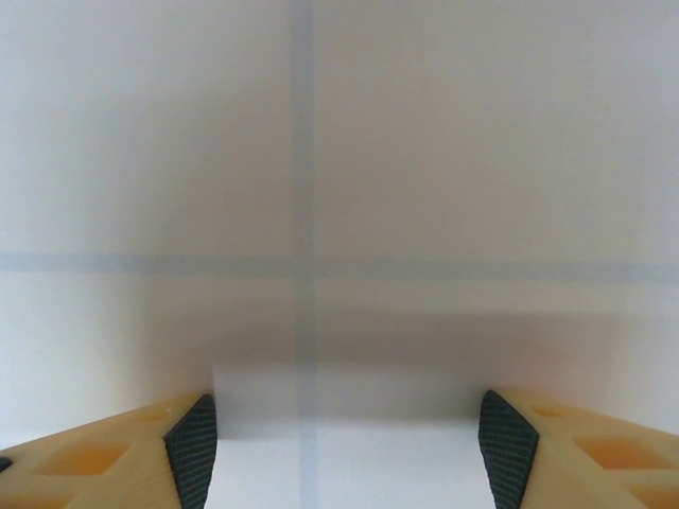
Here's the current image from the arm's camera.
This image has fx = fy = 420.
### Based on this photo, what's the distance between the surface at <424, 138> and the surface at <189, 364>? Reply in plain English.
From the surface at <424, 138> to the surface at <189, 364> it is 6.7 cm.

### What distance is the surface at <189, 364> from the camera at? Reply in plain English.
The estimated depth of the surface at <189, 364> from the camera is 9.0 cm.

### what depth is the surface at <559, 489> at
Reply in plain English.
The surface at <559, 489> sits 6.1 cm from the camera.

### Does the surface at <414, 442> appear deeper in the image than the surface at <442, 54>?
Yes.

